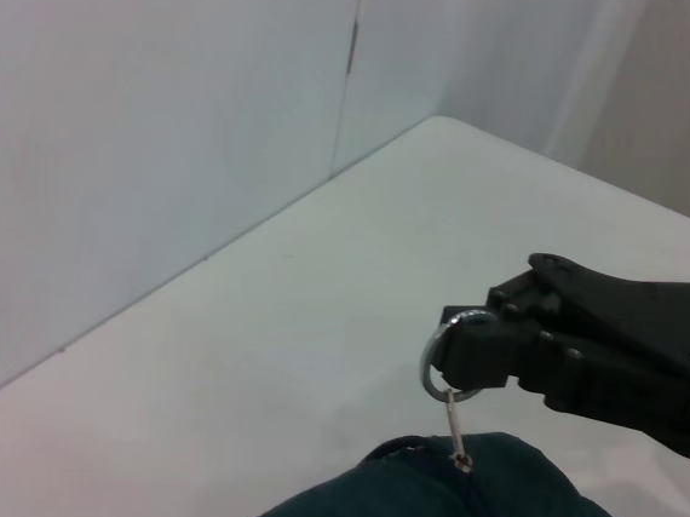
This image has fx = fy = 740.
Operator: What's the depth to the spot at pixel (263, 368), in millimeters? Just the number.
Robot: 486
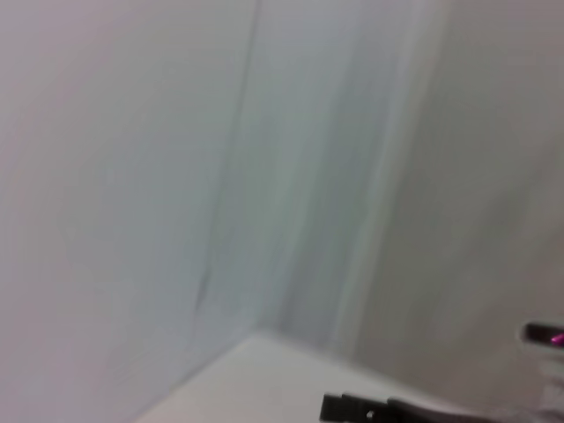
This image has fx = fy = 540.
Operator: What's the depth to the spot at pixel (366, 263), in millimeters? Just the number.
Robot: 1475
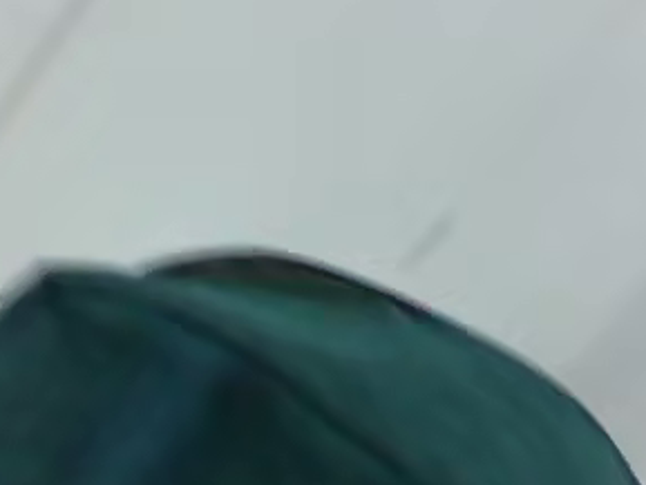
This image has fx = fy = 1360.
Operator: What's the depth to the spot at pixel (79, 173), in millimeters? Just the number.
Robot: 650
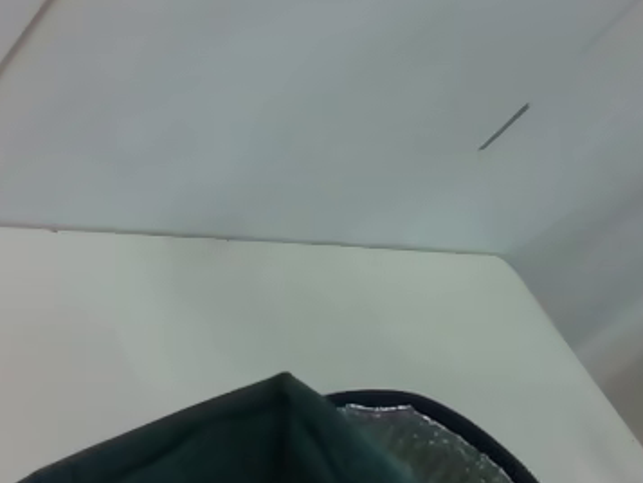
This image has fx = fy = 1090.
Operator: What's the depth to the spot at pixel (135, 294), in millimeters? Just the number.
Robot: 548
